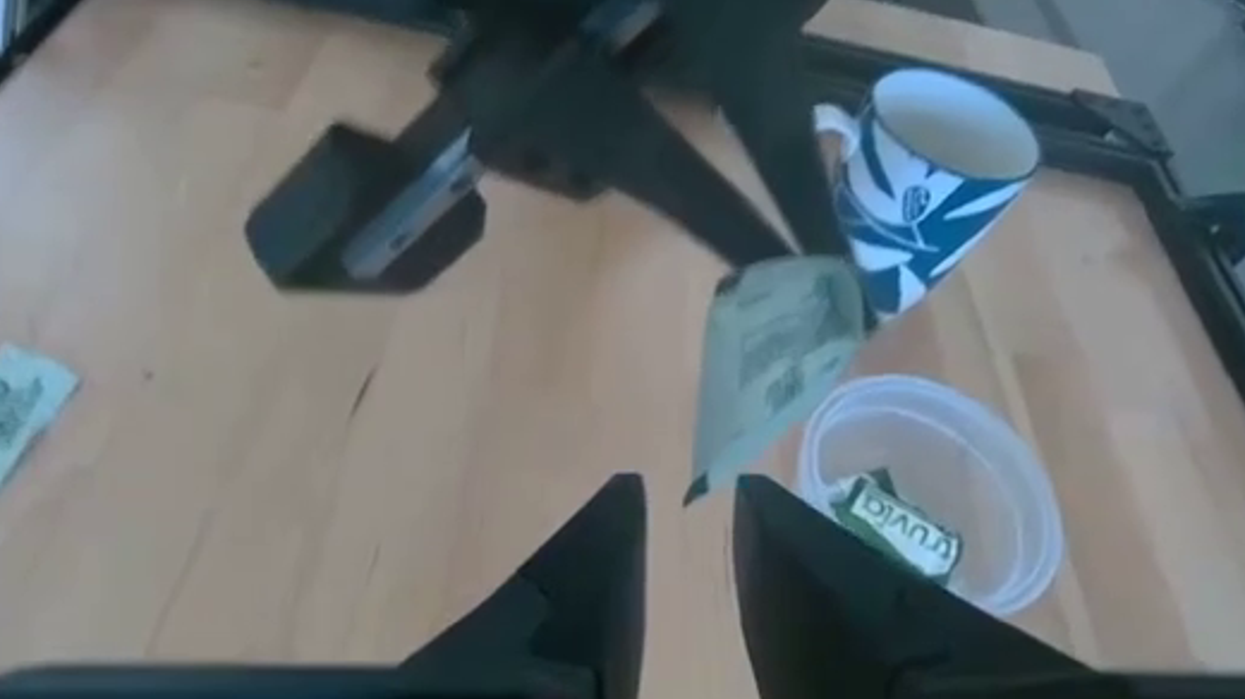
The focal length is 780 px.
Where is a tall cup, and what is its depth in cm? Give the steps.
Pixel: (937, 142)
Opposite edges: (886, 75), (966, 252)
Apparent size = √((966 − 886)² + (252 − 75)²) = 194 px
Physical size ≈ 9.2 cm
Distance = focal length × physical size / apparent size = 780 × 9.2 / 194 = 37.0 cm
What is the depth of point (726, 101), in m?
0.14
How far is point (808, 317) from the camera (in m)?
0.13
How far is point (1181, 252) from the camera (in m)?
0.51
